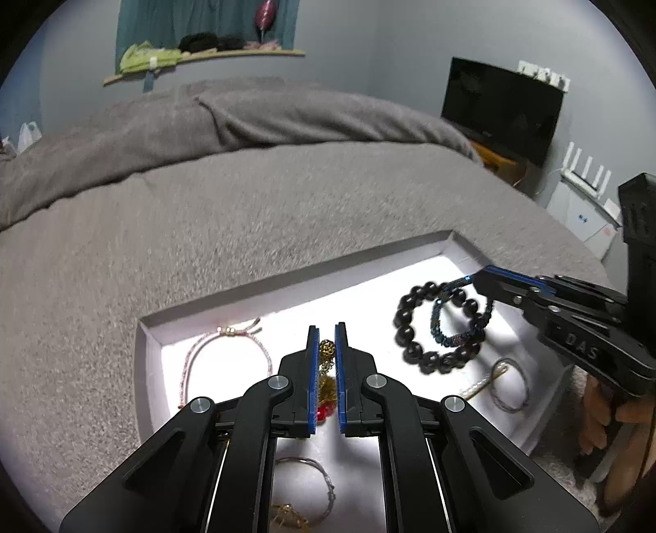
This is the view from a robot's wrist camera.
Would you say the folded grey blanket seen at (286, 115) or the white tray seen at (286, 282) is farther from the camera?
The folded grey blanket.
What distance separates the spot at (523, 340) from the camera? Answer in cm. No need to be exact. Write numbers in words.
Eighteen centimetres.
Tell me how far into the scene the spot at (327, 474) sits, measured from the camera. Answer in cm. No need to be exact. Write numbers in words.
Eleven centimetres.
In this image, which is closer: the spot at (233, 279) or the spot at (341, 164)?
The spot at (233, 279).
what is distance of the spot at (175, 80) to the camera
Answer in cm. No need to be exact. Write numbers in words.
One hundred twenty centimetres.
